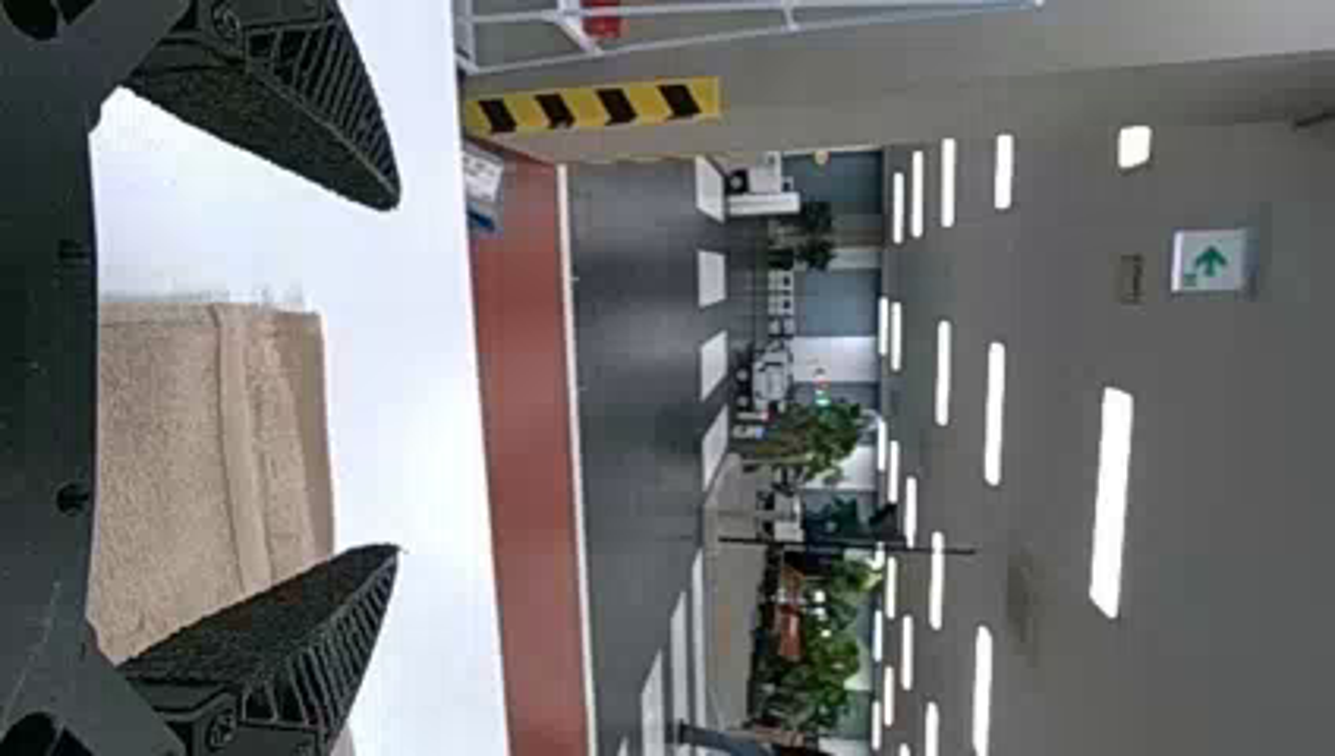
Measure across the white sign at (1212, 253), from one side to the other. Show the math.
Physical span ≈ 22.1 cm
Edges: (1212, 231), (1212, 291)
Span in pixels = 291 - 231 = 60 px
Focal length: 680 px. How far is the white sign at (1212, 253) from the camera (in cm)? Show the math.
Distance = focal length × physical span / span in pixels = 680 × 22.1 / 60 = 250.5 cm
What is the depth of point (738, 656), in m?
8.891
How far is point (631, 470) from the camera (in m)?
4.141
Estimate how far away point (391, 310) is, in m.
0.423
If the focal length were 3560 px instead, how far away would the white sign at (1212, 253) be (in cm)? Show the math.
Distance = focal length × physical span / span in pixels = 3560 × 22.1 / 60 = 1311.3 cm
